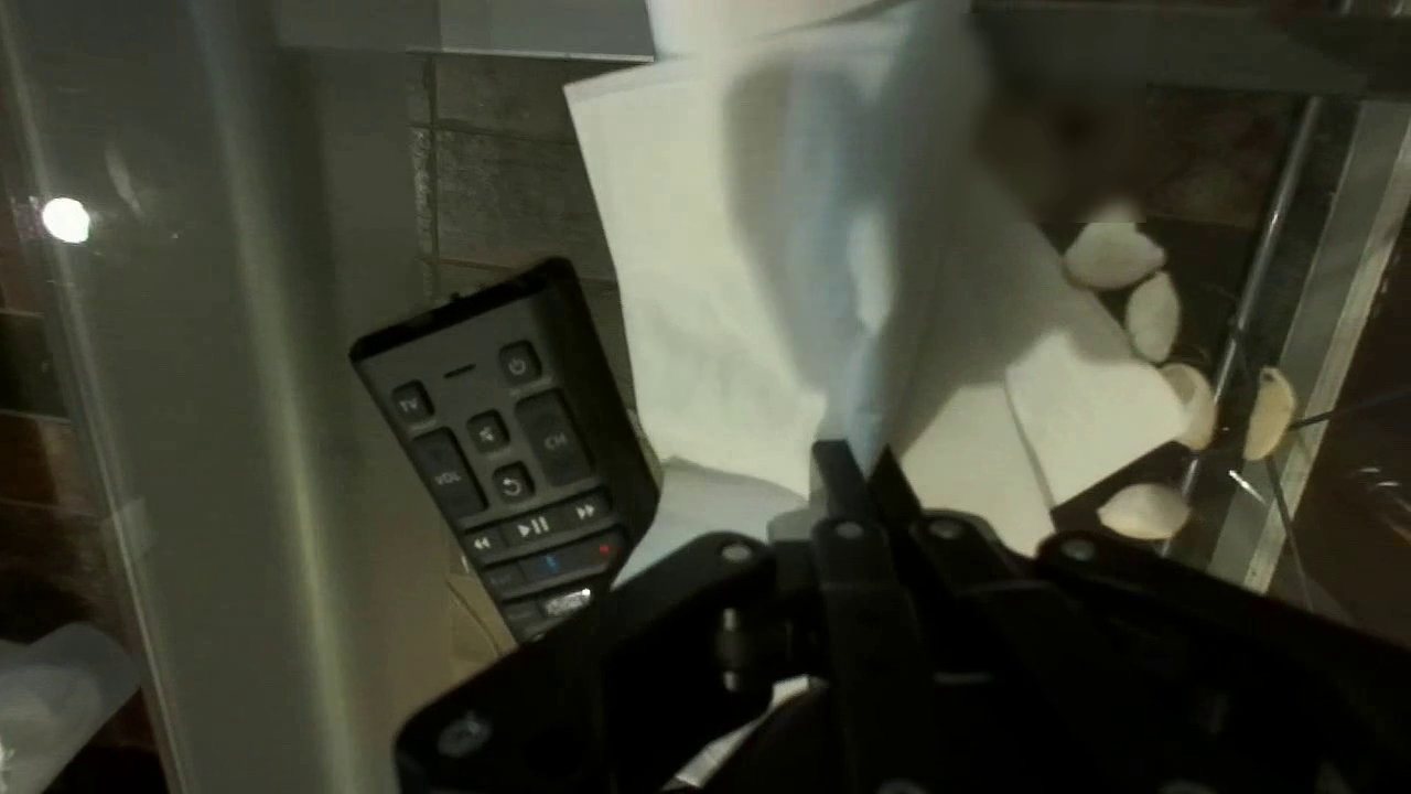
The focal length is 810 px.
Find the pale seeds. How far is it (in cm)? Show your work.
Position in the image: (1154, 318)
Edges: (1152, 276), (1152, 363)
Apparent size = 363 - 276 = 87 px
Actual size ≈ 2.1 cm
Depth = focal length · actual size / apparent size = 810 · 2.1 / 87 = 19.6 cm
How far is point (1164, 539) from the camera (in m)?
0.21
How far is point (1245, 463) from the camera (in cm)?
20.4
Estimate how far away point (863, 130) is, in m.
0.15
